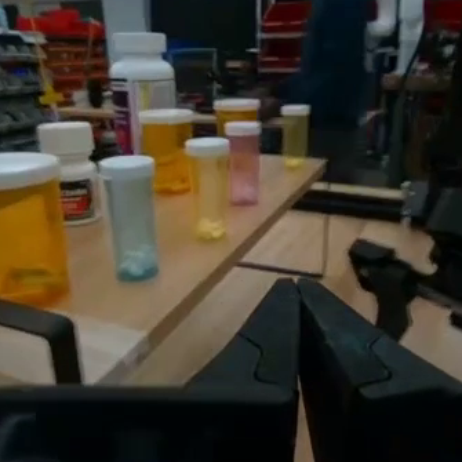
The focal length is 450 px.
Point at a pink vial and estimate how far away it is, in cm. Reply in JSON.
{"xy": [243, 131], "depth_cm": 33.0}
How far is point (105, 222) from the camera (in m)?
0.317
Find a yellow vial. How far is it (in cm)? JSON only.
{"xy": [3, 182], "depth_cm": 18.1}
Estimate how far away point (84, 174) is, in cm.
30.2
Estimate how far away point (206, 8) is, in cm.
488.0
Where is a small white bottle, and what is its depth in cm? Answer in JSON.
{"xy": [65, 137], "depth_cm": 28.9}
